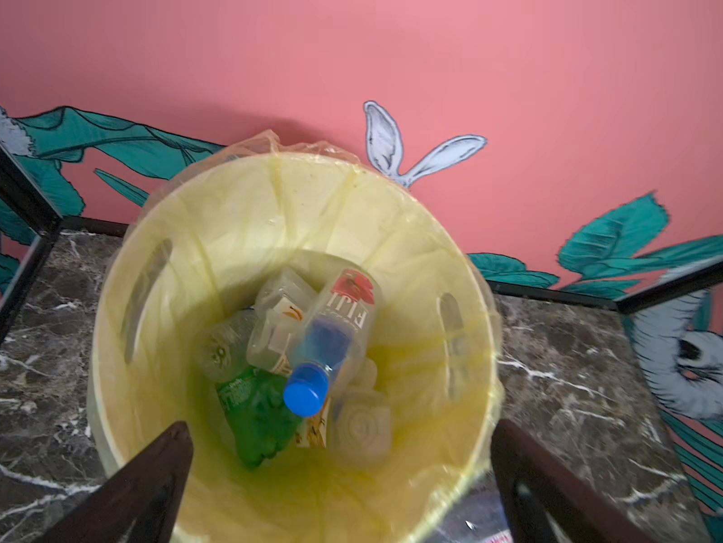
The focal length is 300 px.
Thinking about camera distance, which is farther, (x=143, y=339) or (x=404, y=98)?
(x=404, y=98)

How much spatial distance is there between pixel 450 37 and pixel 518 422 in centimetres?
54.9

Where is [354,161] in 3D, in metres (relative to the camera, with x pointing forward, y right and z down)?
(0.273, -0.008, -0.093)

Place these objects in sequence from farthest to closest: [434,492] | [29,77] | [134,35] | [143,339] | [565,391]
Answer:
[565,391] → [29,77] → [134,35] → [143,339] → [434,492]

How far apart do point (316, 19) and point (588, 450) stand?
0.728 metres

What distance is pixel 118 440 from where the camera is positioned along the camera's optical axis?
0.144 metres

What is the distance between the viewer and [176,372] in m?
0.286

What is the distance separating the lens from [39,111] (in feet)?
1.056

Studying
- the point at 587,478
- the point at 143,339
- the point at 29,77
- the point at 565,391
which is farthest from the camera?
the point at 565,391

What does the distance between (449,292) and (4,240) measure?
0.626m

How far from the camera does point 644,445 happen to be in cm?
61.0

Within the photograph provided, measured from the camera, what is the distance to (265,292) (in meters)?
0.361

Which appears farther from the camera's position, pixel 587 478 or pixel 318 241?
pixel 587 478

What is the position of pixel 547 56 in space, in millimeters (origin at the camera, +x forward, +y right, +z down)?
(316, 186, -203)

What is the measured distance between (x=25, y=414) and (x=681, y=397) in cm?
112.0

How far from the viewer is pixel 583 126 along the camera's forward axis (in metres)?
0.388

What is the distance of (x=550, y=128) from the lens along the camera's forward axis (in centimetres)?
38.9

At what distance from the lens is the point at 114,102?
1.052ft

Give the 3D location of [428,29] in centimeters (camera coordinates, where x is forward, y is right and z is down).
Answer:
(28.8, 6.2, -21.5)

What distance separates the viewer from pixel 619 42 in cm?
31.1

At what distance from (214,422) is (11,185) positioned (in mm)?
421

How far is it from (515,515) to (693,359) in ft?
2.839

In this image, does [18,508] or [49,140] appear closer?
[18,508]

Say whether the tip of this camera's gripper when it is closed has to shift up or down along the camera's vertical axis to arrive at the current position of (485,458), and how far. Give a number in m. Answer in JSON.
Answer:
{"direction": "down", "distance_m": 0.058}

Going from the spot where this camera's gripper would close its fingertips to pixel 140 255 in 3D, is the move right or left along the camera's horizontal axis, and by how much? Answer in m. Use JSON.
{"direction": "left", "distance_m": 0.143}

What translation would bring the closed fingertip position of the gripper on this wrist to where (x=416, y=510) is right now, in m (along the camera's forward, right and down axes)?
(0.078, 0.037, 0.074)

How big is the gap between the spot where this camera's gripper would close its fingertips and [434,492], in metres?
0.118
